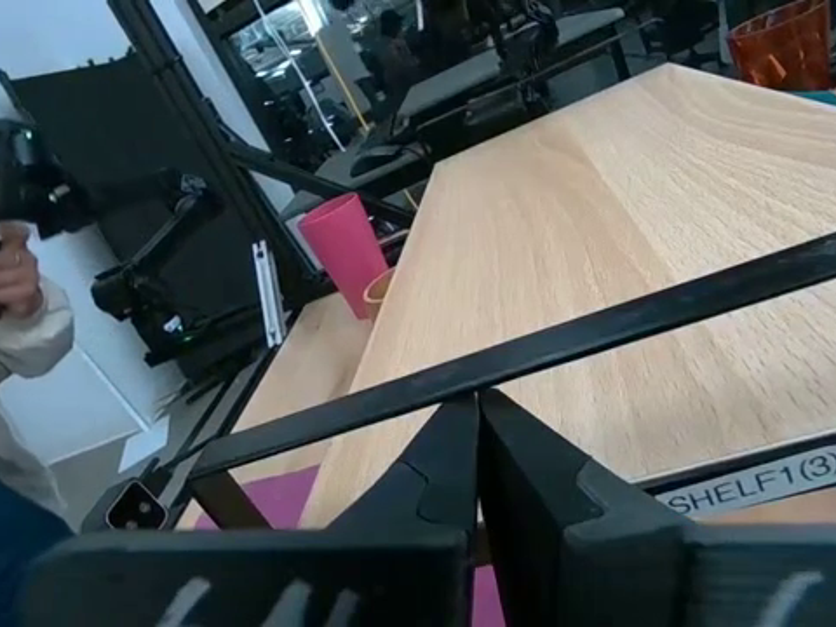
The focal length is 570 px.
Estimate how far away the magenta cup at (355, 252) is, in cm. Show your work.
Actual span ≈ 6.6 cm
Edges: (327, 271), (376, 240)
Span in pixels = √((376 − 327)² + (271 − 240)²) = 58 px
Depth = focal length × actual span / span in pixels = 570 × 6.6 / 58 = 64.9 cm
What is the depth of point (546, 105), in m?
0.68
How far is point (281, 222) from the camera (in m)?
0.79
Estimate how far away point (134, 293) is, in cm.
82.7
